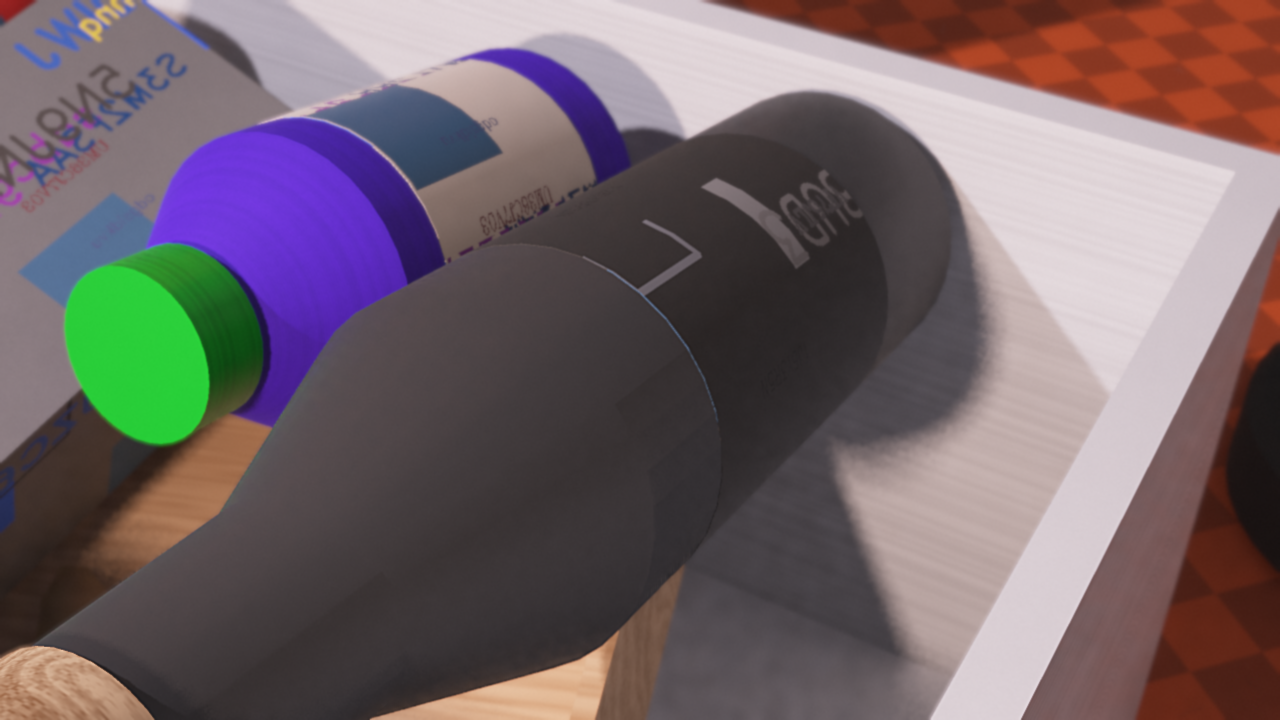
Prompt: In terms of distance to the camera, which is greater: point x=148, y=195 or the bottle at pixel x=325, y=232?
Response: Point x=148, y=195.

Prompt: distance from camera to point x=818, y=443?
Response: 405mm.

Prompt: Camera-to-point x=941, y=167 range?
Response: That's 342mm.

Prompt: From the camera, how far is point x=941, y=303?
Response: 362mm from the camera.

Prompt: From where the camera is, is point x=269, y=586 the more distant one compared to point x=465, y=247?
Response: No

Prompt: In three-dimensional space, how far apart are point x=465, y=247 and the bottle at pixel x=325, y=232?
Response: They're about 29mm apart.

Prompt: Give me the depth of point x=1049, y=159.
Response: Roughly 328mm from the viewpoint.

